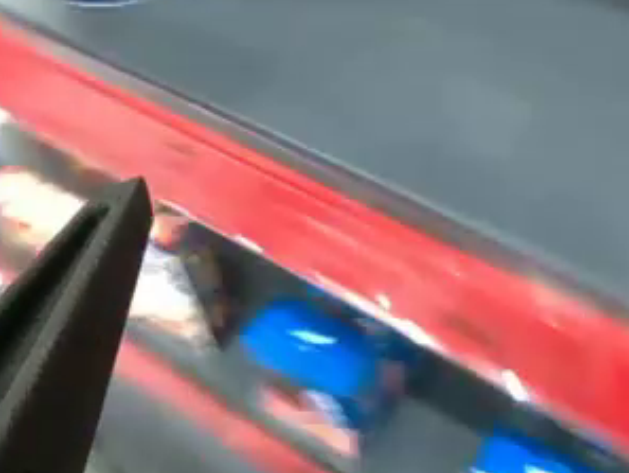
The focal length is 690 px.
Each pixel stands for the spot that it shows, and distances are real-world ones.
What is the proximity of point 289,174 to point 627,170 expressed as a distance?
0.118 metres

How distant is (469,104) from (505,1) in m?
0.064

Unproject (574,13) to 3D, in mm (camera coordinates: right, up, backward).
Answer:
(108, 93, -277)

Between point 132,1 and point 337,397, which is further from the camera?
point 337,397

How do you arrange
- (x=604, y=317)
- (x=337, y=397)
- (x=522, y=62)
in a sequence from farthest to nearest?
(x=337, y=397) > (x=522, y=62) > (x=604, y=317)

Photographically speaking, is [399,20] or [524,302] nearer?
[524,302]

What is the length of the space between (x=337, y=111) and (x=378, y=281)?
67 millimetres

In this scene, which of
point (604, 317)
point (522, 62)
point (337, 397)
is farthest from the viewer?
point (337, 397)

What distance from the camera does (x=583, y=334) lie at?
0.205m

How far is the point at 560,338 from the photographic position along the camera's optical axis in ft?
0.688

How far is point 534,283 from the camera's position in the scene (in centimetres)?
21.2

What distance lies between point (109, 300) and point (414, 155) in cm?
15.8

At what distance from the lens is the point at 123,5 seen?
31.4 centimetres

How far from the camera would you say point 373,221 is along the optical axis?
0.773 ft

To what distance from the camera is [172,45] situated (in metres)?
0.294

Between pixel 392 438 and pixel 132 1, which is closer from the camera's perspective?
pixel 132 1

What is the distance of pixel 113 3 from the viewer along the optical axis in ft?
1.025

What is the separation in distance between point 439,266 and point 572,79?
95 millimetres

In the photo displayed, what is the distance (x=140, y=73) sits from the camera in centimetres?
28.7

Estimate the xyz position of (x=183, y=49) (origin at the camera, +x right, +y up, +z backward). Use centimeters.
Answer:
(-5.4, 7.8, -29.2)

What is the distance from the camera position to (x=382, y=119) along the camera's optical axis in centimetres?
25.6

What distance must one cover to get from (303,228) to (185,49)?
0.097 meters

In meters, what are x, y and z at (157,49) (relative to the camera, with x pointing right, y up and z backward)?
(-0.065, 0.078, -0.293)
